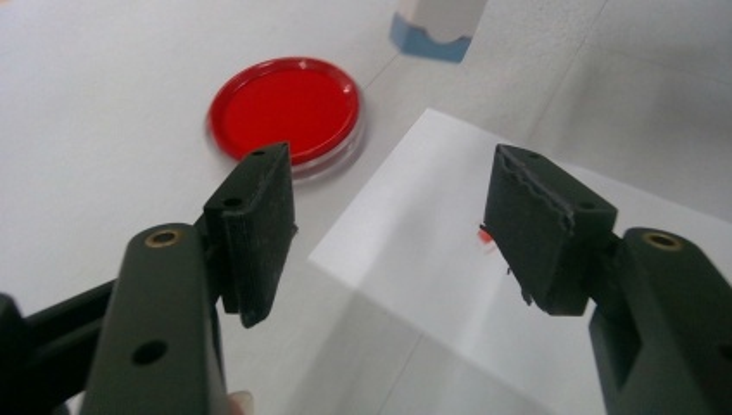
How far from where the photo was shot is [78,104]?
0.218m

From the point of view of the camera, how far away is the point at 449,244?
15.7 centimetres

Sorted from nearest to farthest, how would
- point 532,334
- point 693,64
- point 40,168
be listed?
point 532,334, point 40,168, point 693,64

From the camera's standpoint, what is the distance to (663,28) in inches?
9.12

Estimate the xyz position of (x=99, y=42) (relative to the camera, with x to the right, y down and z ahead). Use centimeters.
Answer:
(-18.2, -11.3, 25.3)

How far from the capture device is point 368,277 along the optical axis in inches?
5.92

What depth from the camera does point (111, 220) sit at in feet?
0.563

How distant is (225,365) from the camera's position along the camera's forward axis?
0.134m

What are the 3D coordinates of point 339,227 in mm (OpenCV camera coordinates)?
(-12, 8, 164)

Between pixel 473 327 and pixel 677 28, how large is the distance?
238 mm

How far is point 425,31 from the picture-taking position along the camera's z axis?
119 mm

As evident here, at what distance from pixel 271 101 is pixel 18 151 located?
14.0 centimetres

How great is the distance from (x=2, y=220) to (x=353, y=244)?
0.165m

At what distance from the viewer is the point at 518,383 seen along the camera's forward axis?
4.99 inches

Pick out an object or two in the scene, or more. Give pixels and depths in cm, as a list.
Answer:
- red dish (285, 108): 18.9 cm
- white paper sheet (449, 286): 14.7 cm

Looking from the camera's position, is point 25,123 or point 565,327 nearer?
point 565,327

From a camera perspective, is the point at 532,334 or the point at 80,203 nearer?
the point at 532,334

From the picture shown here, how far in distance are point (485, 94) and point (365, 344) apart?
0.148m
